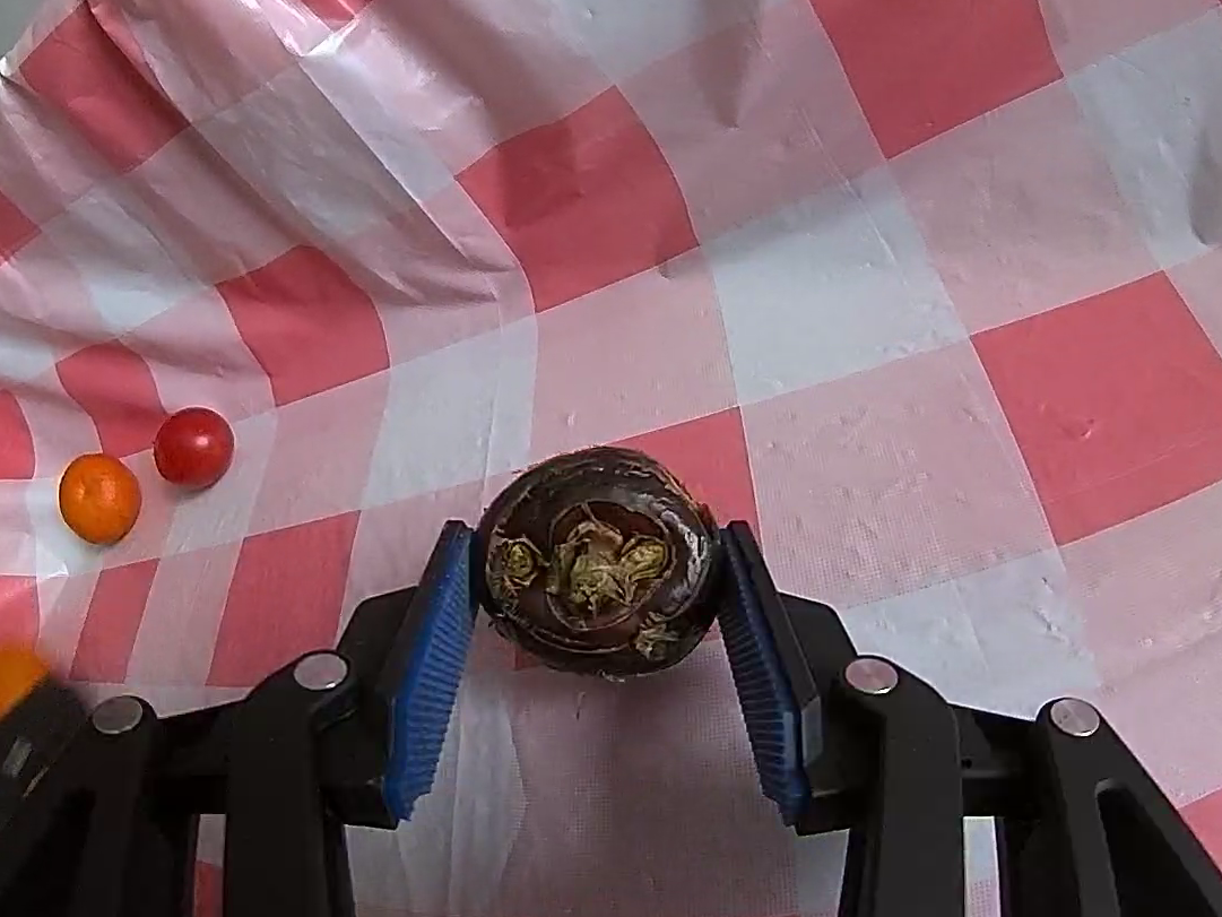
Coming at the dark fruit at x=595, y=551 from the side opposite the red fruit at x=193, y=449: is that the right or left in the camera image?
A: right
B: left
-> A: right
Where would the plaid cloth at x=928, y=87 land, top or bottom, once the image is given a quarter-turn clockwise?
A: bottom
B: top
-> A: bottom
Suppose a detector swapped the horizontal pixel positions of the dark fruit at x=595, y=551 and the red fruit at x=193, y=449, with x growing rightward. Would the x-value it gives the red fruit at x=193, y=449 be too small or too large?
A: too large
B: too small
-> A: too large
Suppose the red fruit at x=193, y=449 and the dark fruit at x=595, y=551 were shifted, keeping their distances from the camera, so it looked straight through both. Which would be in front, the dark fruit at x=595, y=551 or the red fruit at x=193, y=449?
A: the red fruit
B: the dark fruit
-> B: the dark fruit
